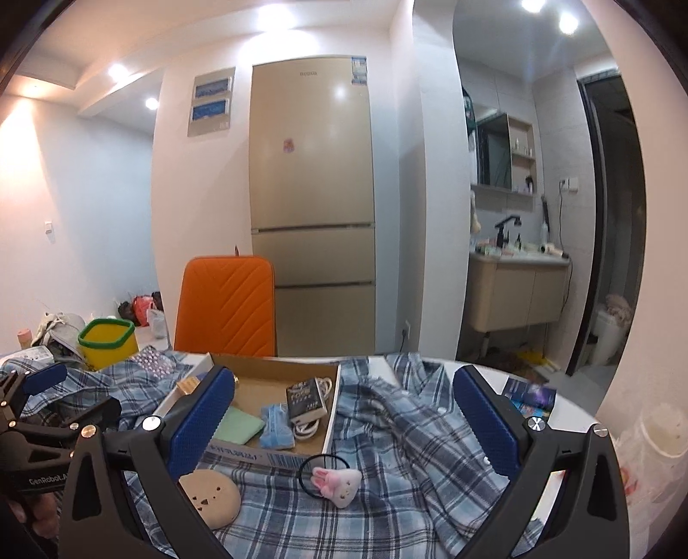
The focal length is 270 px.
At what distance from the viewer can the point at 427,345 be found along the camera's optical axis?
4.299 feet

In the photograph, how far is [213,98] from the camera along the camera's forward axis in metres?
1.246

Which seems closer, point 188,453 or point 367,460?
point 188,453

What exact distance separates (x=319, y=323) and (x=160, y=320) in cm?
186.0

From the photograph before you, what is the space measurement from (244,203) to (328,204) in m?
0.726

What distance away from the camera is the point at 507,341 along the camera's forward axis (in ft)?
5.927

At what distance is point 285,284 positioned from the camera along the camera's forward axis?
1103 mm

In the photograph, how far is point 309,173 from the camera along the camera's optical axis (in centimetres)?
98.7

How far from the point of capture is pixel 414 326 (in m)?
1.372

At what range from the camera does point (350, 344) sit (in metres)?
1.198

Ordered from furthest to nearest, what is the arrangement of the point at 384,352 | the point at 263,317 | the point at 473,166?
1. the point at 384,352
2. the point at 473,166
3. the point at 263,317

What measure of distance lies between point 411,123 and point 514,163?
0.894m

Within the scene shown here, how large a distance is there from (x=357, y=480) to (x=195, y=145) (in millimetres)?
1869

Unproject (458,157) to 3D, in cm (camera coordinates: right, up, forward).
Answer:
(54.6, 63.0, 105.8)

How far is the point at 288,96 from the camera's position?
2.898ft

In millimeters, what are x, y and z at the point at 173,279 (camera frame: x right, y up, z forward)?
(-1183, 75, 1567)

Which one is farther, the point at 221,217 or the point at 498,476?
the point at 221,217
